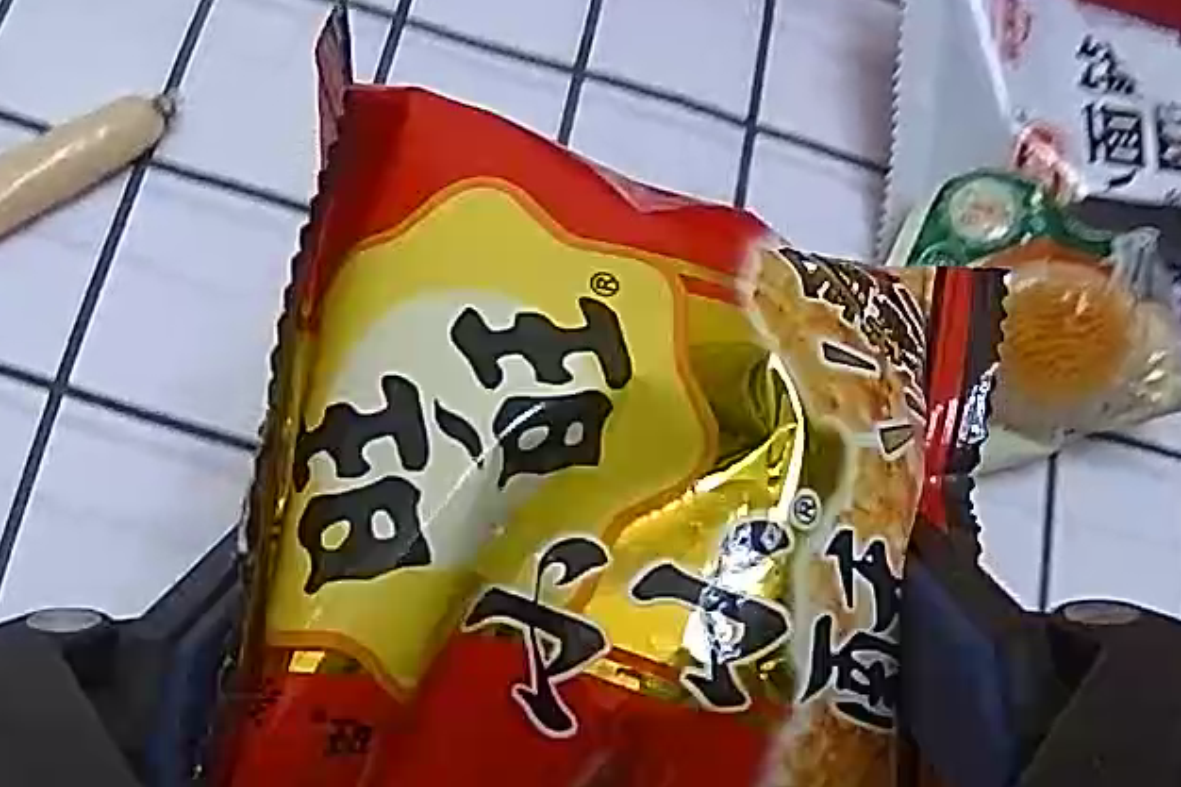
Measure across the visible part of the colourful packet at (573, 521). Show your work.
Actual span ≈ 6.1 cm
Edges: (258, 472), (903, 574)
Apparent span = sqrt((903 - 258)^2 + (574 - 472)^2) = 653 px
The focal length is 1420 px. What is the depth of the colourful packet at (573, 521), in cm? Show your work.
Depth = focal length * actual span / apparent span = 1420 * 6.1 / 653 = 13.3 cm
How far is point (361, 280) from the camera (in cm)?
12.8
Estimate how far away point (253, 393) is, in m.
0.243
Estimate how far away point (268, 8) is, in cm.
27.8
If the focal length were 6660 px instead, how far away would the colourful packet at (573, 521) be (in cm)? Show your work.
Depth = focal length * actual span / apparent span = 6660 * 6.1 / 653 = 62.2 cm
